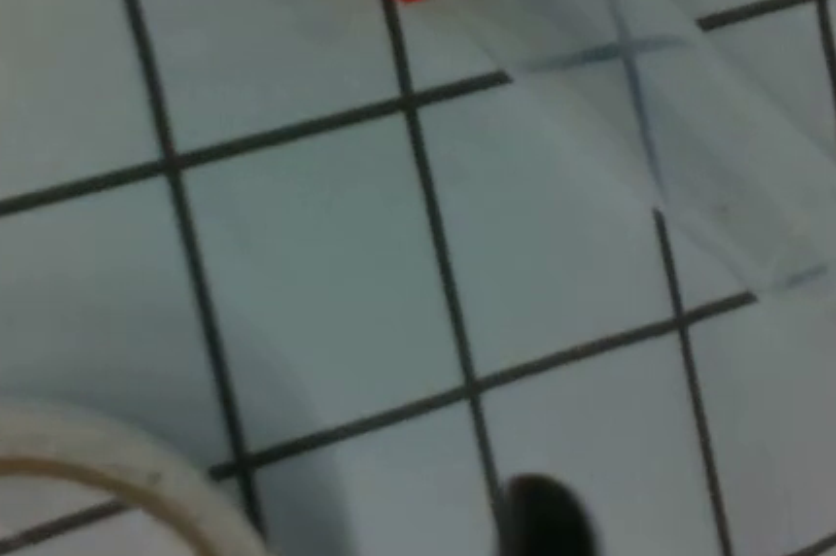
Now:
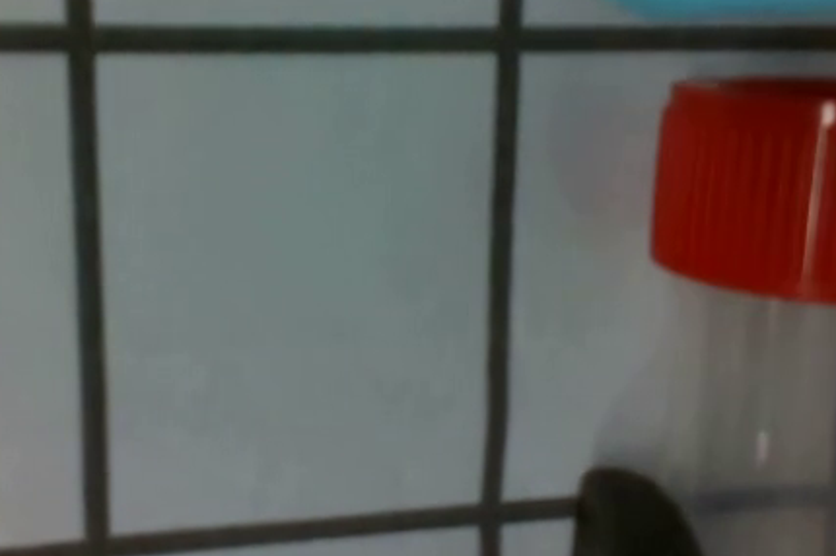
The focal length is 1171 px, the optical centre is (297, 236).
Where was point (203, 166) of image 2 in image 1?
out of view
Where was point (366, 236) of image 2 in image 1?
out of view
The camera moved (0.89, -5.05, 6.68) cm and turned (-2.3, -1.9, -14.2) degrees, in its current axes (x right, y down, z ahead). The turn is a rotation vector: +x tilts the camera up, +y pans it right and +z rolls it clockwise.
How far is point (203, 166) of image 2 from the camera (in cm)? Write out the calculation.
In image 1: out of view, so can't triangulate
Estimated depth ≈ 13.2 cm
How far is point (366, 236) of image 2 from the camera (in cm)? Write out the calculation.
In image 1: out of view, so can't triangulate
Estimated depth ≈ 13.9 cm
